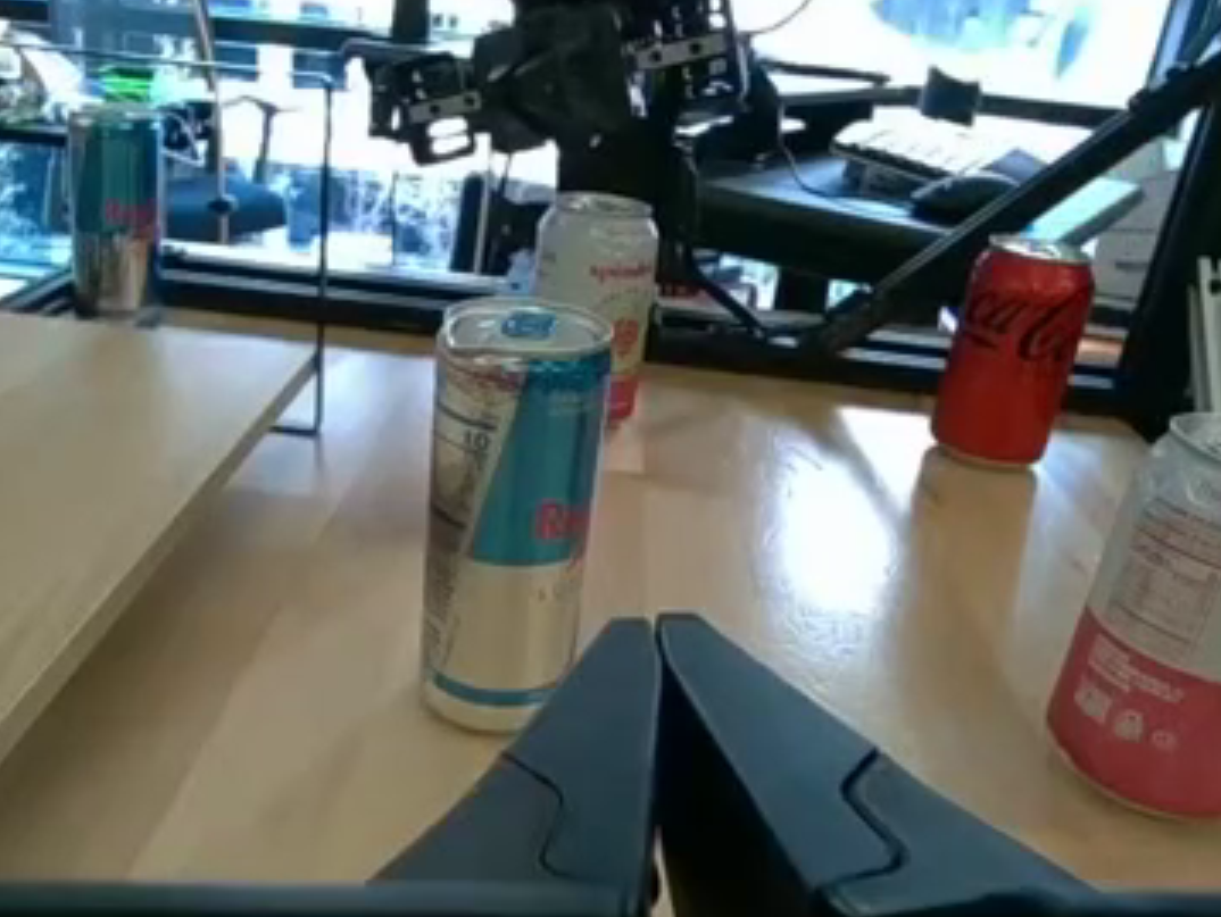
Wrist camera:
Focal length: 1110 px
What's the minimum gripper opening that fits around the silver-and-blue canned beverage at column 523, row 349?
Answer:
For the silver-and-blue canned beverage at column 523, row 349, the width is 4.8cm.
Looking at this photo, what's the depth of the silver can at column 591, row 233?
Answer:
Looking through the camera, the silver can at column 591, row 233 is about 57.5cm away.
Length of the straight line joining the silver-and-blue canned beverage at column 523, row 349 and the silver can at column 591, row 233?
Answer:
The straight-line distance between the silver-and-blue canned beverage at column 523, row 349 and the silver can at column 591, row 233 is 27.8cm.
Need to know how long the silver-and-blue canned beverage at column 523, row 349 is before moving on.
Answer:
Physically, the silver-and-blue canned beverage at column 523, row 349 is about 13.8cm in length.
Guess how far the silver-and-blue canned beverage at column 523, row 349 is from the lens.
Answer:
The silver-and-blue canned beverage at column 523, row 349 sits 31.3cm from the camera.
